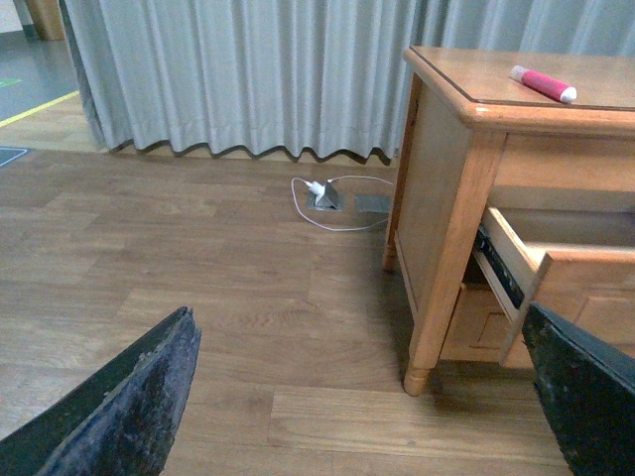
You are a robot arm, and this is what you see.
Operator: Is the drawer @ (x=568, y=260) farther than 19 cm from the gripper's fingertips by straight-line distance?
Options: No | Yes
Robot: Yes
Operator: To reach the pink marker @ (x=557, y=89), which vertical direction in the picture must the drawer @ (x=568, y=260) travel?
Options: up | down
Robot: up
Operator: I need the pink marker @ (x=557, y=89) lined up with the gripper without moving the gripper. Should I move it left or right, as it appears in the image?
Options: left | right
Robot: left
